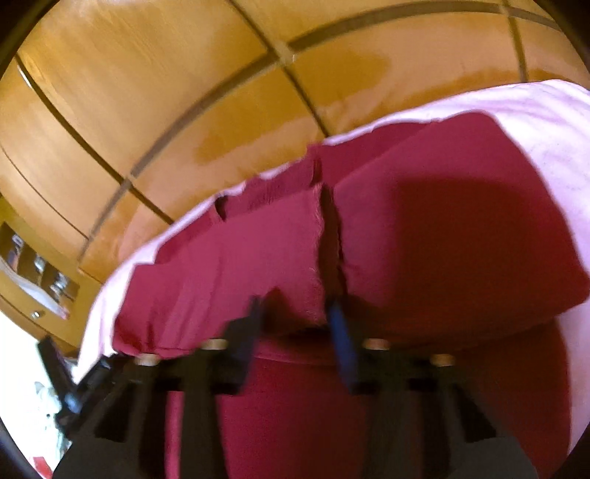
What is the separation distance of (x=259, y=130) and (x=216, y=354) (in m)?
0.310

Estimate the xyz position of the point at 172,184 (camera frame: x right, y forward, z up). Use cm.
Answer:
(-23.7, 37.9, 12.0)

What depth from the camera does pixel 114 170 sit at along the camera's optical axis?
13.26 inches

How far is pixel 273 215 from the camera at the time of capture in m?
0.157

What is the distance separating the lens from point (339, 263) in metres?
0.129

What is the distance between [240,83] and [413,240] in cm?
28.7

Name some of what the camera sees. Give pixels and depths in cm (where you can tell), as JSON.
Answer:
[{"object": "garment", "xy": [443, 239], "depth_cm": 10.1}, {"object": "shelf", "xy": [33, 272]}]

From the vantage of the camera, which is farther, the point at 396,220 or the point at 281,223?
the point at 281,223

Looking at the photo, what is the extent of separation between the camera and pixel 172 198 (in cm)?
40.9

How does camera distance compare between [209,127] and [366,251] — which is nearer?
[366,251]

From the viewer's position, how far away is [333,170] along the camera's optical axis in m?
0.193

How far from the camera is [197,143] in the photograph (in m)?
0.316

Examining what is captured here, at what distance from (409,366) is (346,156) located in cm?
17.7

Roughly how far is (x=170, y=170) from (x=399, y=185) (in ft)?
1.265

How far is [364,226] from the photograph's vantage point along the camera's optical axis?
0.127 meters

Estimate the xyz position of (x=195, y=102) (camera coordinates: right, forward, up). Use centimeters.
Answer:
(-14.6, 25.9, 21.0)

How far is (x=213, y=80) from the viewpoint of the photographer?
0.235 metres

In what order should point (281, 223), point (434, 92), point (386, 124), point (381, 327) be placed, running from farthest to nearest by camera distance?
point (434, 92)
point (386, 124)
point (281, 223)
point (381, 327)
